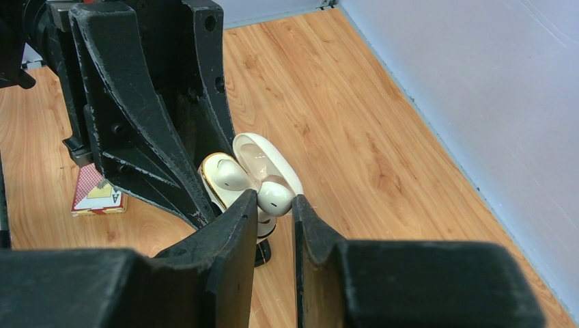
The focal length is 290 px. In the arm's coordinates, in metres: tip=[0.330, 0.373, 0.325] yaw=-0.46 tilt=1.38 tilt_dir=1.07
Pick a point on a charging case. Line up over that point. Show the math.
Charging case: pixel (262, 162)
Spot straight below the gripper: (274, 197)
Offset right in the picture ≈ -0.007 m
Offset up in the picture ≈ 0.019 m
Picture right, in the arm's axes = (cos(yaw), sin(yaw)) = (cos(-0.46), sin(-0.46)) = (0.896, -0.444)
Picture up, in the arm's axes = (-sin(yaw), cos(yaw)) = (0.444, 0.896)
Move = offset right × picture right + offset up × picture up = -0.007 × (0.896, -0.444) + 0.019 × (0.444, 0.896) = (0.002, 0.020) m
Goal = tip + move = (0.330, 0.373) + (0.002, 0.020) = (0.332, 0.393) m
Length of the move = √(0.002² + 0.020²) = 0.02010 m
Lined up before the move (within 0.02 m)? 0.02010 ≥ 0.02, so no
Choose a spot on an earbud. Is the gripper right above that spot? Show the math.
Earbud: pixel (232, 179)
Spot straight below the gripper: (274, 197)
Offset right in the picture ≈ -0.022 m
Offset up in the picture ≈ 0.008 m
Picture right, in the arm's axes = (cos(yaw), sin(yaw)) = (cos(-0.46), sin(-0.46)) = (0.896, -0.444)
Picture up, in the arm's axes = (-sin(yaw), cos(yaw)) = (0.444, 0.896)
Move = offset right × picture right + offset up × picture up = -0.022 × (0.896, -0.444) + 0.008 × (0.444, 0.896) = (-0.016, 0.017) m
Goal = tip + move = (0.330, 0.373) + (-0.016, 0.017) = (0.314, 0.390) m
Length of the move = √((-0.016)² + 0.017²) = 0.023 m
Lined up (within 0.02 m)? 0.023 ≥ 0.02, so no
